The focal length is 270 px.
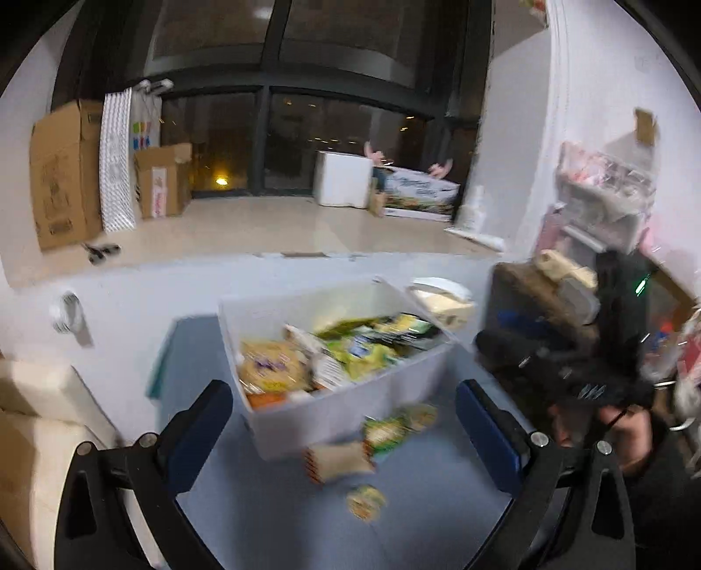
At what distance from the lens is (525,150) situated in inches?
22.91

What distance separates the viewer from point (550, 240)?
670 mm

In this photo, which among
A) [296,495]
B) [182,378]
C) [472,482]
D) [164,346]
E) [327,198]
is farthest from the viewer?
[327,198]

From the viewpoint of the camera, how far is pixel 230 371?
0.392 m

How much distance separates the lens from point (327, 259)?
1.716ft

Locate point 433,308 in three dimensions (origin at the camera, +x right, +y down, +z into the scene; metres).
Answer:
(0.168, 0.009, 0.495)

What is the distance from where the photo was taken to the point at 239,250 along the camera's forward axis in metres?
0.482

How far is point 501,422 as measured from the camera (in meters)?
0.073

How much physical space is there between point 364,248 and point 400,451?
1.333ft

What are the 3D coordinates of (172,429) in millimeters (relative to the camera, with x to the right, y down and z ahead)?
(-57, 42, 69)

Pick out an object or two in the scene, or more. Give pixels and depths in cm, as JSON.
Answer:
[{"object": "green pack", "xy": [386, 432], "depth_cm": 31.3}, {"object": "small round pack", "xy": [366, 502], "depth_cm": 25.3}, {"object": "beige pack", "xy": [338, 461], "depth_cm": 27.7}, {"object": "white bin", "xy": [351, 408], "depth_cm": 29.0}]

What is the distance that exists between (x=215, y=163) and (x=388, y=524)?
1067 millimetres

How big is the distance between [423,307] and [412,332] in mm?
168

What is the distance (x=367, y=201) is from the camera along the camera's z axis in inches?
33.75

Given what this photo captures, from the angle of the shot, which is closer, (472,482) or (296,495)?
(296,495)

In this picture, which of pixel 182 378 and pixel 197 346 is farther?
pixel 197 346

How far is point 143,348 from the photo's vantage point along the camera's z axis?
47.9cm

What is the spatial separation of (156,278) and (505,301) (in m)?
0.954
